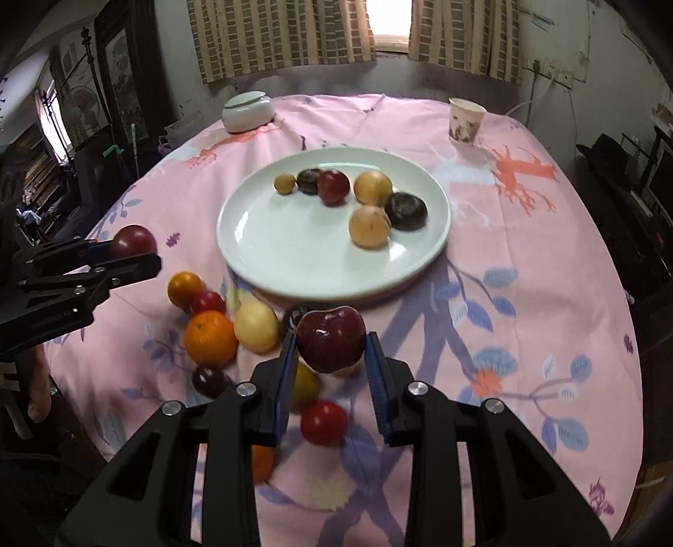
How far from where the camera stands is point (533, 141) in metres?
0.409

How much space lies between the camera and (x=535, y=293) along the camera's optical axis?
198 millimetres

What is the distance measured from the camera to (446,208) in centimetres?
24.6

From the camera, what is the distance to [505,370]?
164 mm

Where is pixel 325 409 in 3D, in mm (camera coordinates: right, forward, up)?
(-5, 150, -86)

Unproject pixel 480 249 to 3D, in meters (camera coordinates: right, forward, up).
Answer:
(0.158, 0.243, 0.028)

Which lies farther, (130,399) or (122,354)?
(122,354)

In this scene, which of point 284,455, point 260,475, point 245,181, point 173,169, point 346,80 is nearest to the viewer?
point 260,475

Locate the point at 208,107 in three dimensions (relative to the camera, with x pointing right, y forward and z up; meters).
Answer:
(-0.750, 1.186, 1.014)

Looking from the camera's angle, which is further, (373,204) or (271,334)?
(373,204)

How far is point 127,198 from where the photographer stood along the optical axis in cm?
39.6

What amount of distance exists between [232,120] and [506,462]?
70.1 cm

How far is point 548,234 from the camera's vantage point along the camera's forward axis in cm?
23.9

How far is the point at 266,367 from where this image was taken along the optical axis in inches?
3.50

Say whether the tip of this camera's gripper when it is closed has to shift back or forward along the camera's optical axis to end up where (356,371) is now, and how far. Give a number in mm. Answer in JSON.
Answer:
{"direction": "forward", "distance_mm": 56}

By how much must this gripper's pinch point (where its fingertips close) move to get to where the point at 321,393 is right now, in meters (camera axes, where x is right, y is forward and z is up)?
(-0.009, 0.048, -0.051)

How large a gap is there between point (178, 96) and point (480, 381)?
76.62 inches

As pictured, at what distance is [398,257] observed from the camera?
243mm

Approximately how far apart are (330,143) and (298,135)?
0.076 metres

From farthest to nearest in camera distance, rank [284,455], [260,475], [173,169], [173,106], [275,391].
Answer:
1. [173,106]
2. [173,169]
3. [284,455]
4. [260,475]
5. [275,391]

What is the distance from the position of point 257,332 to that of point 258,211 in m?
0.179

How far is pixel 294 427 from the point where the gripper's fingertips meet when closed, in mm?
85

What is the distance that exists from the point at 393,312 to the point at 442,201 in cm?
13.7

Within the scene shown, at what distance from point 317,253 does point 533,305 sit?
0.737 feet

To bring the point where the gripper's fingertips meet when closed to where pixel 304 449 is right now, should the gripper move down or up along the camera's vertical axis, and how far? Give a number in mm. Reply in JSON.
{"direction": "down", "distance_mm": 85}

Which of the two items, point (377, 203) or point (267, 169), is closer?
point (377, 203)

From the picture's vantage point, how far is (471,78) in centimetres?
74.4
